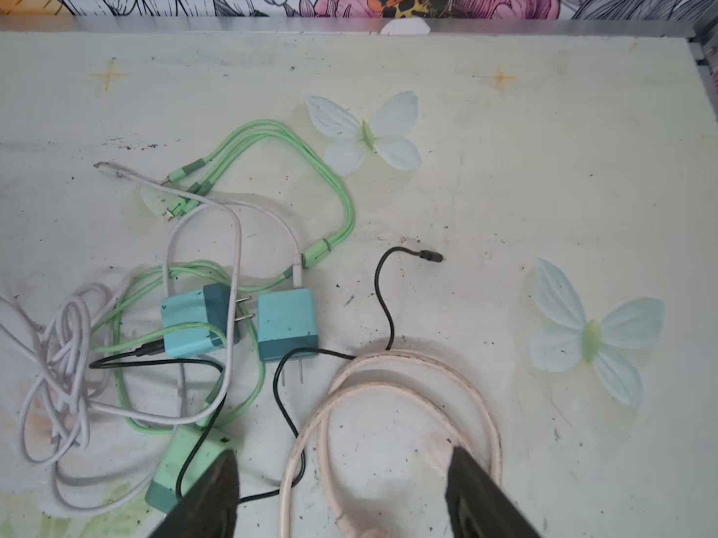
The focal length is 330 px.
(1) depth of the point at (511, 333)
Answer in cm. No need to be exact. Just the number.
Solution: 26
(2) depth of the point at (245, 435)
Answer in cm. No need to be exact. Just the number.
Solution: 23
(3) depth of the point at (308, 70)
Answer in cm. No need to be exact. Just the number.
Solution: 32
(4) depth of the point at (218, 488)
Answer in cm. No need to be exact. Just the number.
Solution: 7
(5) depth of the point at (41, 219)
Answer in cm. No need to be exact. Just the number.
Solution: 26
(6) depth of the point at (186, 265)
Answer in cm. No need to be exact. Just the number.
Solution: 25
